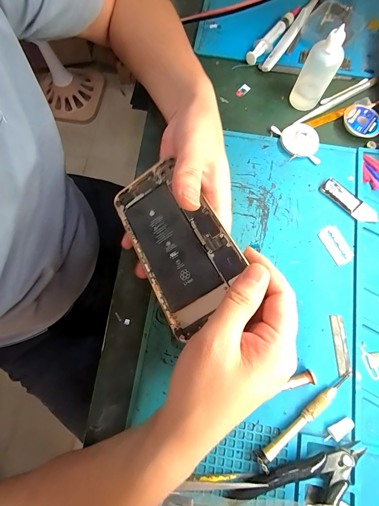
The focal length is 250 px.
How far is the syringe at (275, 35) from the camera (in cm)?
33.0
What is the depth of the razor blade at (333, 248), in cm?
26.7
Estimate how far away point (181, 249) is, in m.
0.212
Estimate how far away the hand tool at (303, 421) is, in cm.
22.5
